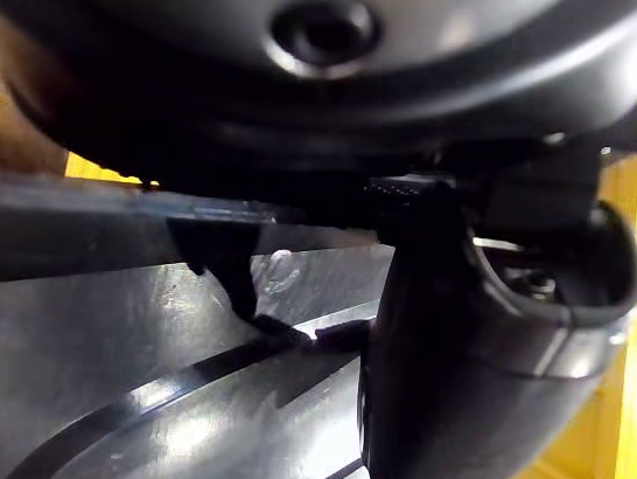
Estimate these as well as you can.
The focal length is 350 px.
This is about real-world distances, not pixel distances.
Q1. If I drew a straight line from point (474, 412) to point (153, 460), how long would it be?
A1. around 7.6 centimeters

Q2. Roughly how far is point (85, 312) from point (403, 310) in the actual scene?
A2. around 6.0 centimeters

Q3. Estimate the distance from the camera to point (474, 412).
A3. around 5.8 centimeters

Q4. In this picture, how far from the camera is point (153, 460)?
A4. around 8.1 centimeters

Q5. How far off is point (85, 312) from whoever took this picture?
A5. around 6.6 centimeters

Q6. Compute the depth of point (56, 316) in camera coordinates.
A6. around 6.4 centimeters

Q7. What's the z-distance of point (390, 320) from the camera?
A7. around 7.1 centimeters

